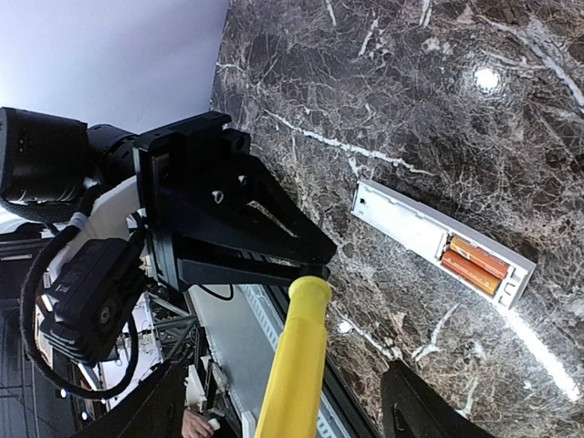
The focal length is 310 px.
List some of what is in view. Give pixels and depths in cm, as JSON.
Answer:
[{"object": "handle", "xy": [297, 365], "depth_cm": 9.5}, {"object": "remote", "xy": [411, 225], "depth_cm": 20.6}]

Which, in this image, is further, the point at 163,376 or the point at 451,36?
the point at 451,36

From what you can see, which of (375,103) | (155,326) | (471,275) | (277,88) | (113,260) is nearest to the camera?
(113,260)

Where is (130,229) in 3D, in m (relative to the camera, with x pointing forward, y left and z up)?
(0.161, 0.086, -0.005)

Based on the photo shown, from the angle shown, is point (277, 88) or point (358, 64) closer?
point (358, 64)

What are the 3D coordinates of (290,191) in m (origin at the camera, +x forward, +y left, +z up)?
(0.387, -0.009, 0.035)

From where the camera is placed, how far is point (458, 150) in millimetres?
188

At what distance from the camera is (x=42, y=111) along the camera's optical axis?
0.507m

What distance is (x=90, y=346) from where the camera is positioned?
9.9 centimetres

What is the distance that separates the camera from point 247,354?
578 millimetres

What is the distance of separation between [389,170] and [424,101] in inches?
2.55

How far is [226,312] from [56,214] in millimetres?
500

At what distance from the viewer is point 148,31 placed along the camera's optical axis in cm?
50.5

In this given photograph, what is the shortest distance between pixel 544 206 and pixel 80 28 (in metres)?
0.730

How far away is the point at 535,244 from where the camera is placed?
0.146m

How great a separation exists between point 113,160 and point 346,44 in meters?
0.233

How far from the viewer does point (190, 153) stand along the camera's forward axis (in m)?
0.155

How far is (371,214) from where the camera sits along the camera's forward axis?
239 millimetres
